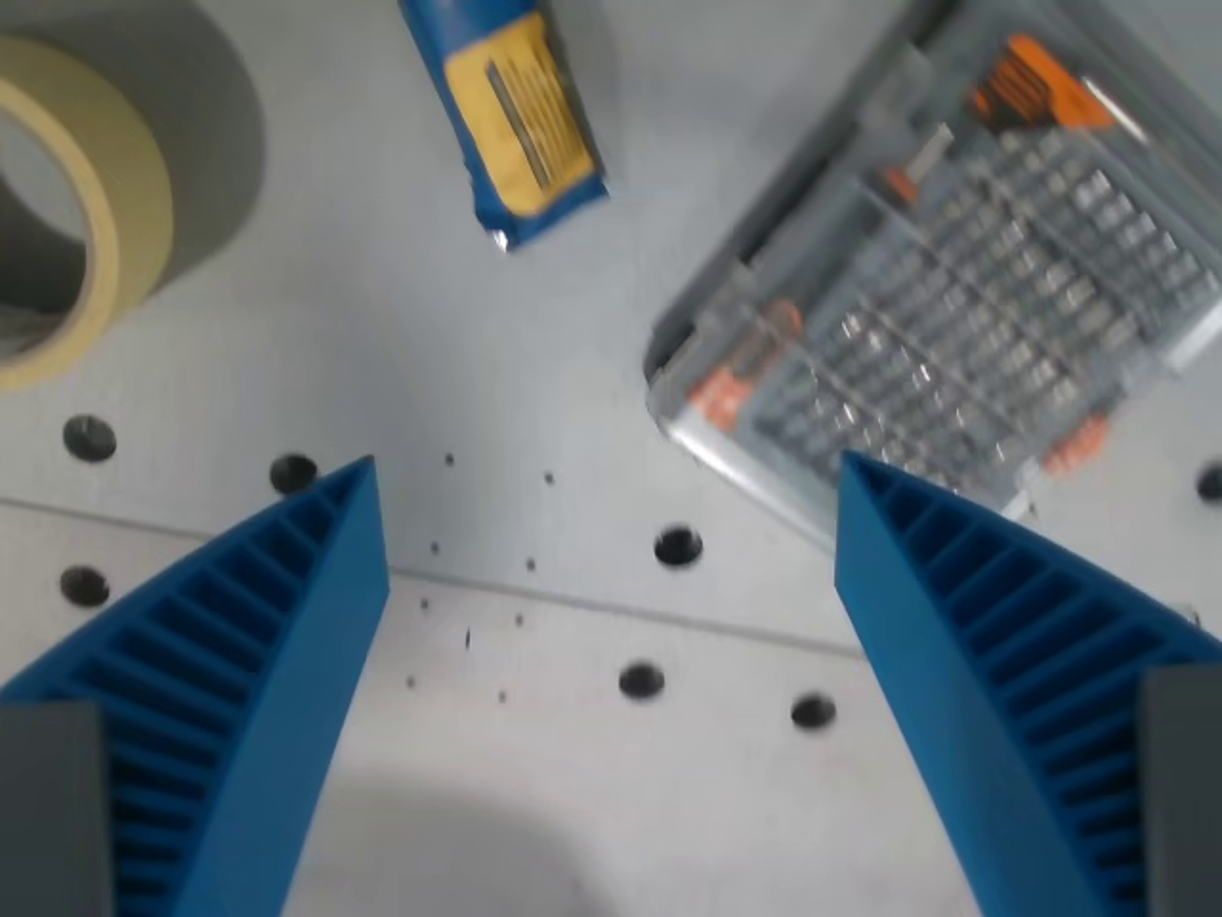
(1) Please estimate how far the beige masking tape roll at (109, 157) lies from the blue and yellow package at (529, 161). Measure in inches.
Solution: 4.7 inches
